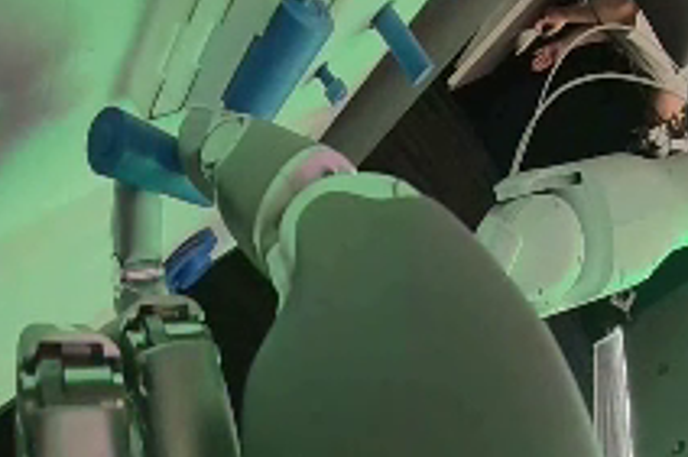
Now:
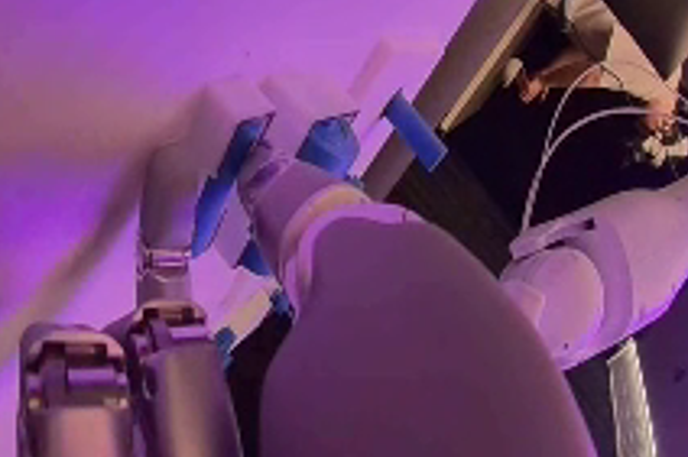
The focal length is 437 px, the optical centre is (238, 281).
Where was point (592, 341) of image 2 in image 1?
[568, 293]
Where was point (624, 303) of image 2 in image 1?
[604, 262]
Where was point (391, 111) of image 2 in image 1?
[382, 22]
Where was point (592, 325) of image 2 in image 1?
[569, 277]
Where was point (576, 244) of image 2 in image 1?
[561, 195]
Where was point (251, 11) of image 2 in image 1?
out of view
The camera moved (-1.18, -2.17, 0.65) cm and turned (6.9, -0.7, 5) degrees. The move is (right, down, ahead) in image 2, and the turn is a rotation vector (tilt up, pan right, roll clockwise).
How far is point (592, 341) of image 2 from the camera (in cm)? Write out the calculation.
Match in image 1: (568, 293)
Lens distortion: too large to triangulate
Depth by eye ≈ 30.9 cm
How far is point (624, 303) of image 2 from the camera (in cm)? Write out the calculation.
Match in image 1: (604, 262)
Lens distortion: too large to triangulate
Depth by eye ≈ 29.2 cm
